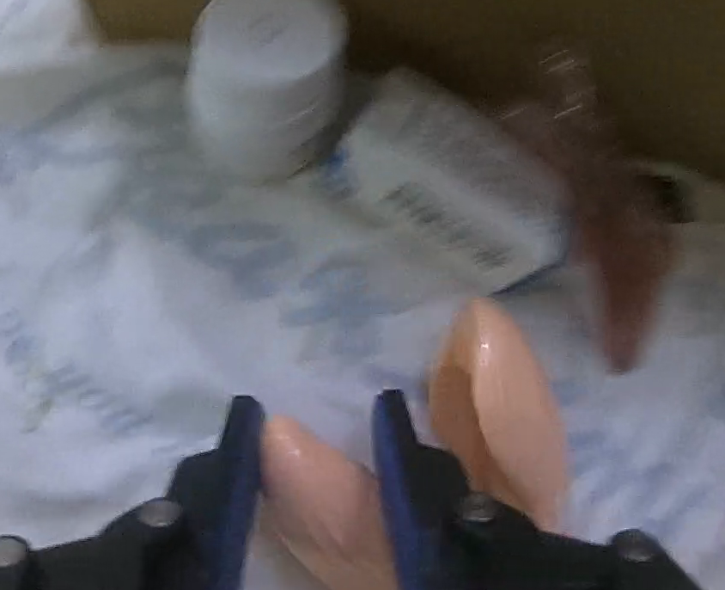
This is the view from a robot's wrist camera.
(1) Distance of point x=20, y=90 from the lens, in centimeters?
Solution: 13.2 cm
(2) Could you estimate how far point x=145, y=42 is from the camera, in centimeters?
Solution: 14.0 cm
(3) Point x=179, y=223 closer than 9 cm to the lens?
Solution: No
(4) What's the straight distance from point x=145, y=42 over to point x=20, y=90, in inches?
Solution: 1.7 in
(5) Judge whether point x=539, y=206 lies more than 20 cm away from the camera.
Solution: No
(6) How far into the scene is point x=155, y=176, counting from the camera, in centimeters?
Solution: 13.7 cm
